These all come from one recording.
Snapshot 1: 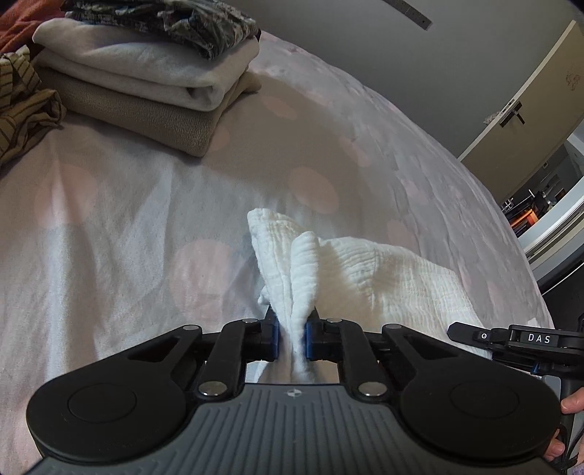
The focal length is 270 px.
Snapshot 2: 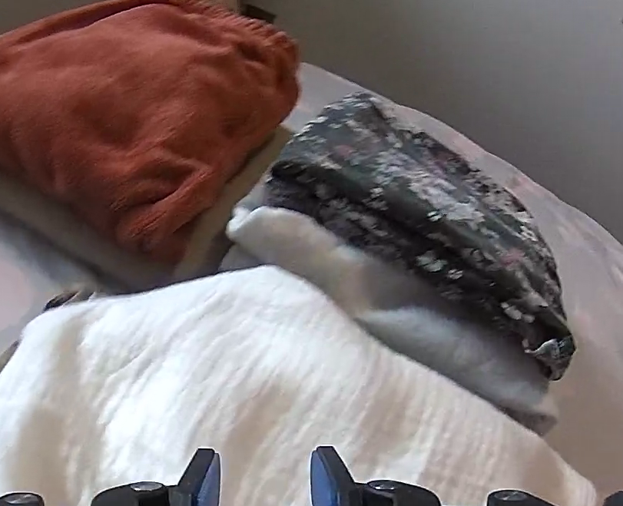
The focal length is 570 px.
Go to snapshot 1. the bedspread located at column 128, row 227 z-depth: 18.4 centimetres.
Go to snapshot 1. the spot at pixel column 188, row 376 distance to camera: 7.1 centimetres.
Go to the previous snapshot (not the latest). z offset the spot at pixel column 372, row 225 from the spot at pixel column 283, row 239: 16.4 centimetres.
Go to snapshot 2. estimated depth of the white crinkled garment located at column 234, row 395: 25.2 centimetres.
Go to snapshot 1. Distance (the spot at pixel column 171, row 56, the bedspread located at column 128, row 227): 16.2 centimetres.
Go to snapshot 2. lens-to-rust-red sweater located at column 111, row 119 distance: 38.0 centimetres.
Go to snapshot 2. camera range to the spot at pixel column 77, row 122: 36.7 centimetres.
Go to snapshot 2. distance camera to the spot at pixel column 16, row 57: 40.3 centimetres.
